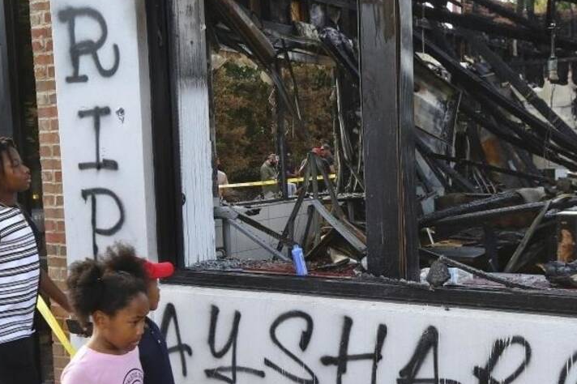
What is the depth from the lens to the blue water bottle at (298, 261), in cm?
350.6
